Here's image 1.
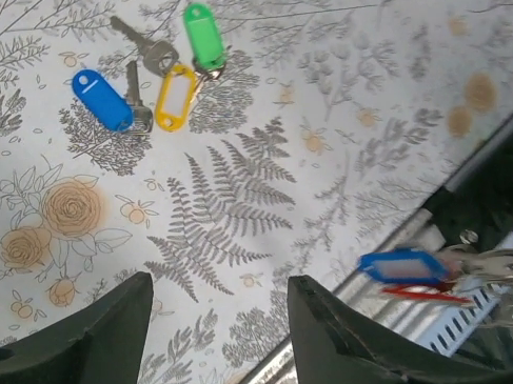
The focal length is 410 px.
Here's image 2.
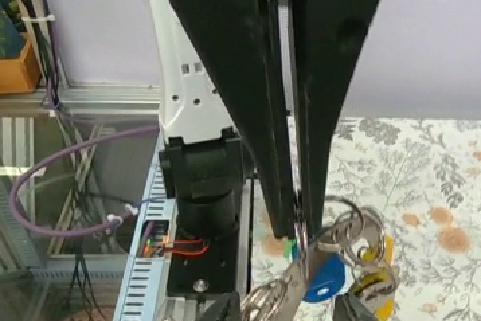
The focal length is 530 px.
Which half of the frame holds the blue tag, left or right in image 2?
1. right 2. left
1
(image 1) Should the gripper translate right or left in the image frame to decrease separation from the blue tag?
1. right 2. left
2
